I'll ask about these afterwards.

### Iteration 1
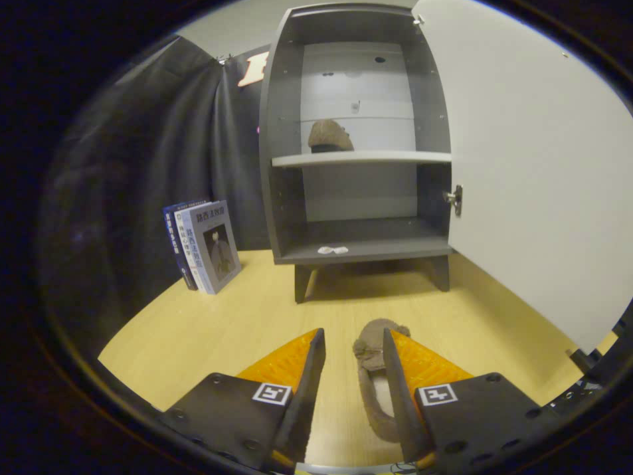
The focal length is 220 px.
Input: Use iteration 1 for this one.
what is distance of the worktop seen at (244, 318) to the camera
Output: roughly 42.4 centimeters
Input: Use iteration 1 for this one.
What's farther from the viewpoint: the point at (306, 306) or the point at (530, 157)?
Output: the point at (306, 306)

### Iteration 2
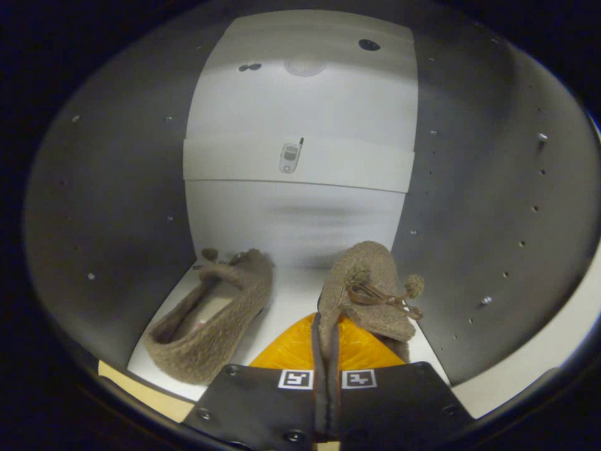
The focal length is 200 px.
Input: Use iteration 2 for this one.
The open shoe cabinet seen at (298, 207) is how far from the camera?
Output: roughly 29.8 centimeters
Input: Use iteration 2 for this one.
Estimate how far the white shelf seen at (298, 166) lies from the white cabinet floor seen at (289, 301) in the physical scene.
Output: roughly 21.1 centimeters
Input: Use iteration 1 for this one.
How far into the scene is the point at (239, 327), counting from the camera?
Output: roughly 39.3 centimeters
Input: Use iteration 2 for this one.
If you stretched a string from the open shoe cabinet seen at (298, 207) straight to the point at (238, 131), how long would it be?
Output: roughly 15.8 centimeters
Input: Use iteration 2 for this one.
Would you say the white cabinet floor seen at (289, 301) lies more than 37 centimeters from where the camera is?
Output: no
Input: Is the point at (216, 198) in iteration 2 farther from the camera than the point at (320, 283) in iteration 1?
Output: no
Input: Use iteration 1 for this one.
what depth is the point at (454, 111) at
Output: roughly 27.3 centimeters
